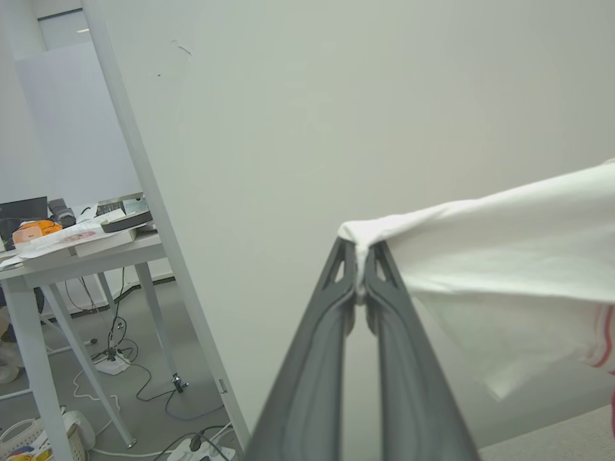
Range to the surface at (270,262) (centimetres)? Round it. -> 54 centimetres.
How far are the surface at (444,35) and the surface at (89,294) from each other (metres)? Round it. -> 2.41 metres.
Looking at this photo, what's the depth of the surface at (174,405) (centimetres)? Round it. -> 120 centimetres.
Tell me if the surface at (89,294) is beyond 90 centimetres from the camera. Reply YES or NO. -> YES.
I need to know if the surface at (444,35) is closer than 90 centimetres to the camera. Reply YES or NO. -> YES.
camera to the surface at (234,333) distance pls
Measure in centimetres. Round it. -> 58 centimetres.
